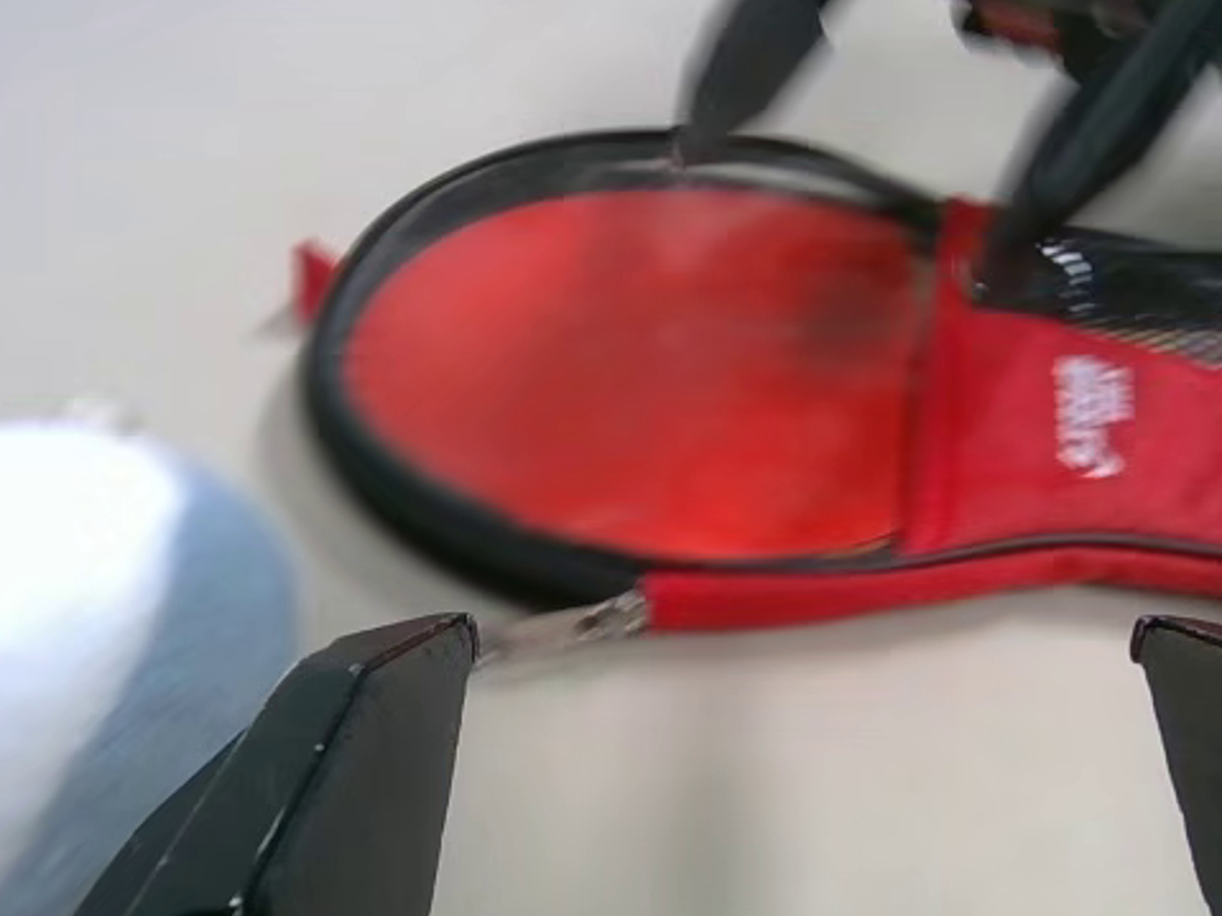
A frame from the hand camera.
In reality, the white logo located at (x=1093, y=386) is 1.7 centimetres wide.
